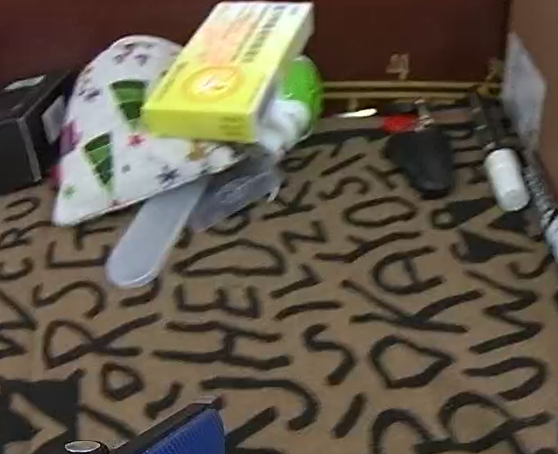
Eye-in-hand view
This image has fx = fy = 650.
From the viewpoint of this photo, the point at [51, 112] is 420 mm away.
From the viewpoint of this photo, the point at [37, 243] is 358 mm away.
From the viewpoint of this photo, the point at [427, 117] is 422 mm away.
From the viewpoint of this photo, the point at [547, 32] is 346 mm away.
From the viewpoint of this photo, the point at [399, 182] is 382 mm away.
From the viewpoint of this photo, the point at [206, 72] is 362 mm away.
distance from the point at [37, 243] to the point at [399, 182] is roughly 217 mm
